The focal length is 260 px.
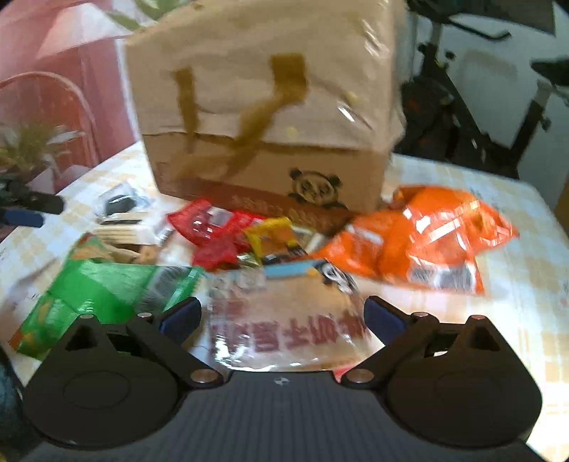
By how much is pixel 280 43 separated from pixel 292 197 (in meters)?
0.134

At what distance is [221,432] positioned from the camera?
3.8 cm

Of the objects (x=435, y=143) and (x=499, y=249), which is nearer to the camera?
(x=499, y=249)

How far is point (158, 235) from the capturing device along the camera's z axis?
246 mm

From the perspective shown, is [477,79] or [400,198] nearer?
[400,198]

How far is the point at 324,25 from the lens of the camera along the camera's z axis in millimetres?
133

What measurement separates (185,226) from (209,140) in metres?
0.089

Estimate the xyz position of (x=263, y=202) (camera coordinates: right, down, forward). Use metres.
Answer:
(-0.017, -0.031, 0.259)

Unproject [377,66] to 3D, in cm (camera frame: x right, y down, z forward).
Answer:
(6.2, -10.8, 13.8)

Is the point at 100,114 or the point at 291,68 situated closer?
the point at 291,68

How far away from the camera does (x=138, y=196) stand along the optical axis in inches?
13.75

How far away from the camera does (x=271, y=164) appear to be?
0.226m

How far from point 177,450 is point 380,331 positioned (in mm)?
92

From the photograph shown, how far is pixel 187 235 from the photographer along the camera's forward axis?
0.830ft

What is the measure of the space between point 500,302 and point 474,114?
4.342 feet

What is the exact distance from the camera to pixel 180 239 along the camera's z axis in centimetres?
26.2

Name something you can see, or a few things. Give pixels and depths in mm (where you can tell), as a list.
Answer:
- box [270,107]: 189 mm
- clear packet [285,320]

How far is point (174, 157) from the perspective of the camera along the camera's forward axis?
28.2 cm
